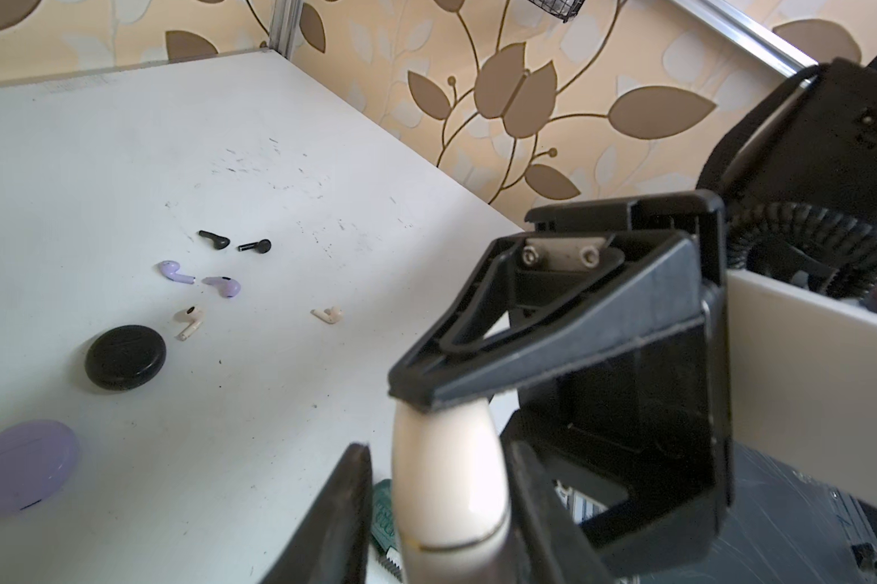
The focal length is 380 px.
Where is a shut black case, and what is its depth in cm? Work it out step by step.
Location: (125, 357)
Opposite edges: (125, 325), (125, 390)
Apparent size = 390 − 325 = 65 px
Actual size ≈ 4.8 cm
Depth = focal length × actual size ÷ apparent size = 380 × 4.8 ÷ 65 = 28.1 cm
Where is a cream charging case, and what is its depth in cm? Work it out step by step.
Location: (444, 487)
Opposite edges: (391, 498), (509, 491)
Apparent size = √((509 − 391)² + (498 − 491)²) = 118 px
Actual size ≈ 2.2 cm
Depth = focal length × actual size ÷ apparent size = 380 × 2.2 ÷ 118 = 7.1 cm
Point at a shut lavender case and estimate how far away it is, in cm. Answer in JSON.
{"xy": [22, 466], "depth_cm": 22.8}
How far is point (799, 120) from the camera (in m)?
0.142
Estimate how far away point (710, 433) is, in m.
0.106
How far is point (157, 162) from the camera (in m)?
0.447
